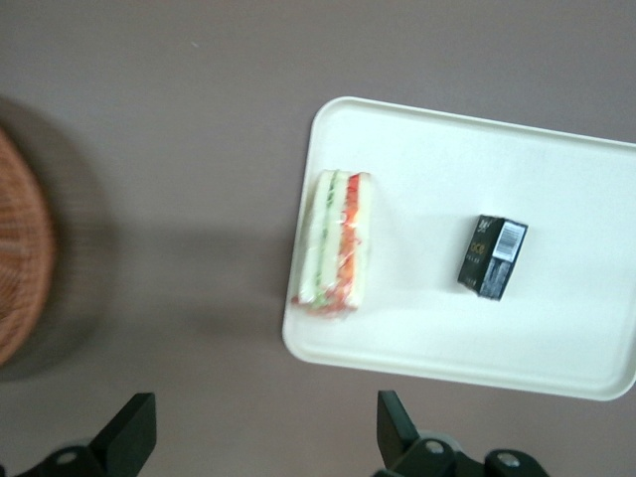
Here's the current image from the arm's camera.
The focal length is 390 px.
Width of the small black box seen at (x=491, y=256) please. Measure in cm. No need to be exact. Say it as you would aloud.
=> five centimetres
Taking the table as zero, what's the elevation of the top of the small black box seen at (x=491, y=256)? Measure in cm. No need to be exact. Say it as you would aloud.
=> five centimetres
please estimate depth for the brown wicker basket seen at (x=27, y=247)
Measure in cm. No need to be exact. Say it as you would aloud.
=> thirty-three centimetres
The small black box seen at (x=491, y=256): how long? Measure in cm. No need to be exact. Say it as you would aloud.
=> seven centimetres
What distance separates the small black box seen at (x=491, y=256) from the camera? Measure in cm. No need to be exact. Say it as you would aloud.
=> thirty-four centimetres
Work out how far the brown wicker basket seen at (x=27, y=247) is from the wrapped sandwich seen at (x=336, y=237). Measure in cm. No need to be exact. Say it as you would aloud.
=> twenty-seven centimetres
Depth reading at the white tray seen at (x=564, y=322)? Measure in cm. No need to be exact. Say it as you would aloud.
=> forty centimetres
